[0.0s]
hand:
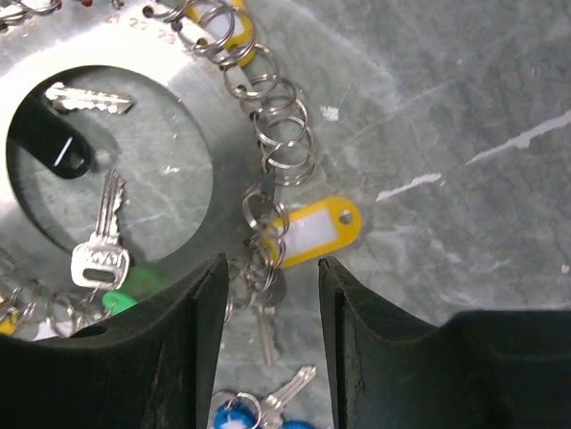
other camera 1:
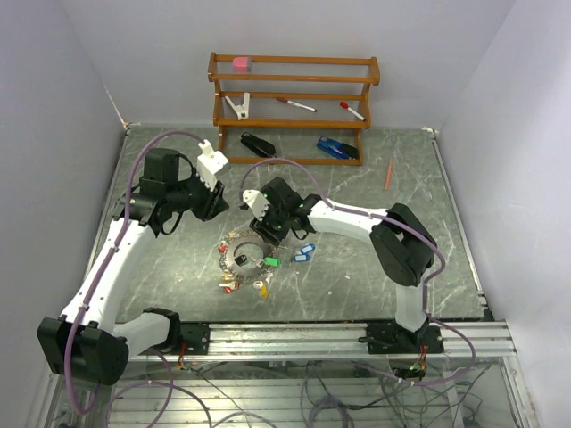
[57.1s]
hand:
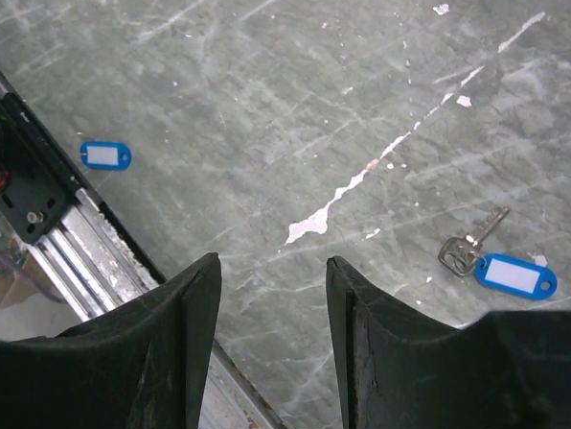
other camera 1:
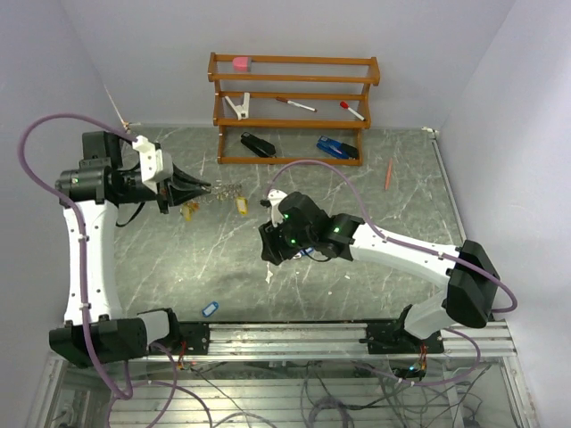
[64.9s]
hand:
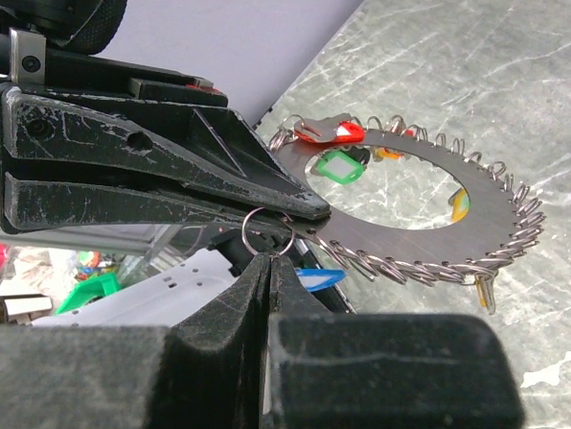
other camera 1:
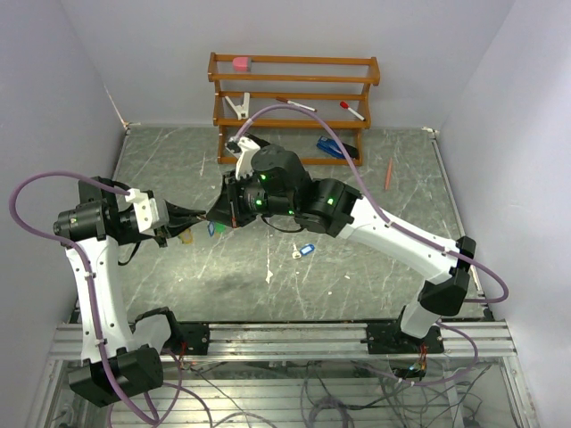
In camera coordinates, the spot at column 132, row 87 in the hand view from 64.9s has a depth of 17 cm.
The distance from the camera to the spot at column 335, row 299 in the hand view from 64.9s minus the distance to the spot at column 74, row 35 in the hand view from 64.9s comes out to 31 cm.
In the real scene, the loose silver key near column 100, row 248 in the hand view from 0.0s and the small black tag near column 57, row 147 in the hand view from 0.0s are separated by 5 cm, point to point.
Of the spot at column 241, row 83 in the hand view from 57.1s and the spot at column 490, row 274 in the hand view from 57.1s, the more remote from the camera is the spot at column 241, row 83 in the hand view from 57.1s.
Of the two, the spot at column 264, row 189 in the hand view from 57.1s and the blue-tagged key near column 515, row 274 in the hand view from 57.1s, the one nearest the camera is the blue-tagged key near column 515, row 274 in the hand view from 57.1s.
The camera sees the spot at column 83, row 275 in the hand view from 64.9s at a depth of 81 cm.
